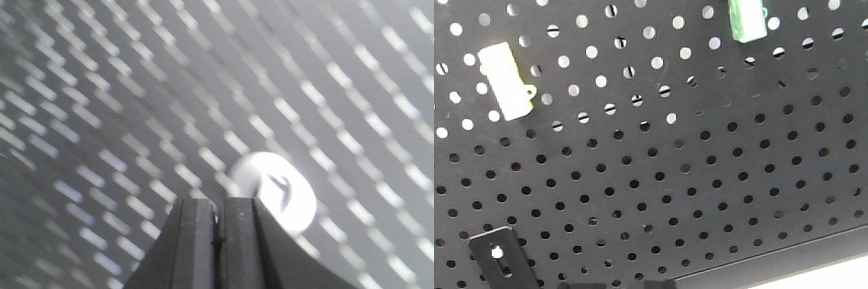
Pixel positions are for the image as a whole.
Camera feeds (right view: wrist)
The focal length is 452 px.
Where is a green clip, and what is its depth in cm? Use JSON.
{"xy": [746, 17], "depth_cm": 22.3}
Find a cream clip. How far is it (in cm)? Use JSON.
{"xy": [507, 77], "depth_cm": 23.4}
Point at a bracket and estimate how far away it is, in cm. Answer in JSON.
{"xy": [502, 272], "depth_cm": 29.2}
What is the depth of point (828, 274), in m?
0.300
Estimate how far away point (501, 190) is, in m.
0.273
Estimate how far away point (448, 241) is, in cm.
28.5
